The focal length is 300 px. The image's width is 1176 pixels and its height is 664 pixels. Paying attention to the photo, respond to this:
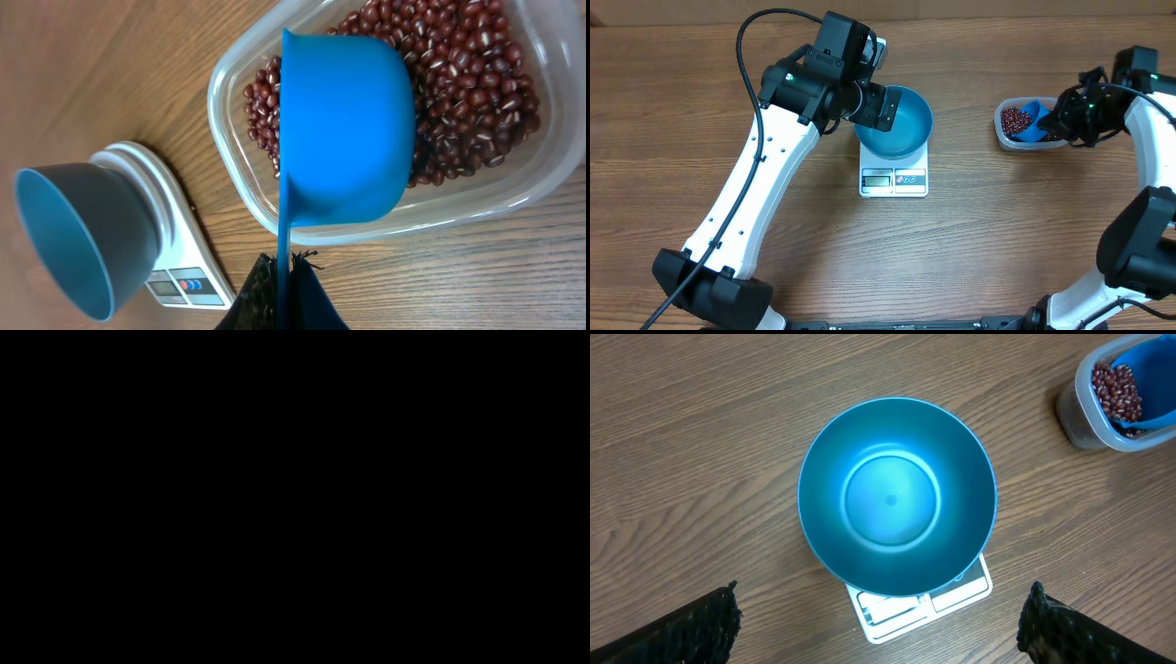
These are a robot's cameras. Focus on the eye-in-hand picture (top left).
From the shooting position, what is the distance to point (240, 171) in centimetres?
17.6

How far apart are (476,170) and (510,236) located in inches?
3.10

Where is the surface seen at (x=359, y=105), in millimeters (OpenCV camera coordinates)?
(23, -19, 99)

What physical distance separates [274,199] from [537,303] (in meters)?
0.173

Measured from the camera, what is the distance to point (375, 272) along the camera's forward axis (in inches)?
9.18

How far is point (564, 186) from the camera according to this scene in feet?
0.512

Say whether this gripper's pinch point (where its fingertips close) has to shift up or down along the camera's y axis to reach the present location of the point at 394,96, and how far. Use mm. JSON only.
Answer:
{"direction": "up", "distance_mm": 58}

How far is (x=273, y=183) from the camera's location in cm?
18.4

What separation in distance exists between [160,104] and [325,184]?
0.260m

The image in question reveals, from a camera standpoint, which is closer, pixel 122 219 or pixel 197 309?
pixel 122 219

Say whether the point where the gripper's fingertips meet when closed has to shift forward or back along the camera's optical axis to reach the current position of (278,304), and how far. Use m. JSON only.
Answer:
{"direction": "back", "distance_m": 0.029}

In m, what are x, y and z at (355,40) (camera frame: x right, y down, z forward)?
(0.025, -0.047, 0.114)

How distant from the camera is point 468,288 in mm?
199

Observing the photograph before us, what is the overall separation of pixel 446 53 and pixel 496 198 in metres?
0.064

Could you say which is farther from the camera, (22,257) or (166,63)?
(22,257)

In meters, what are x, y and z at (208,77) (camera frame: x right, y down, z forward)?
(-0.072, -0.075, 0.260)

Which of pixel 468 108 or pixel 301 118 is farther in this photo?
pixel 468 108

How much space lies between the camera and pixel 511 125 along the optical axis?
4.61 inches

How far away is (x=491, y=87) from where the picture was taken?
0.395 ft

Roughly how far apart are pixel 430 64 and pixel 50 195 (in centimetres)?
39.2

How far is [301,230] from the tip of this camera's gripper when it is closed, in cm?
7.0

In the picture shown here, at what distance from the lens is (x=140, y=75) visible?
0.307m

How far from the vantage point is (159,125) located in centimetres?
31.5

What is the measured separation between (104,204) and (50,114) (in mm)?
296

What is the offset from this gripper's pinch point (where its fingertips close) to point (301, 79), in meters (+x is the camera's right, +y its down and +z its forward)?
(0.004, -0.063, 0.005)

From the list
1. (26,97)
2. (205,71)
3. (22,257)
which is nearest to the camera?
(205,71)

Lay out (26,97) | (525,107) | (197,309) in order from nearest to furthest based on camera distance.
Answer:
(525,107) → (197,309) → (26,97)
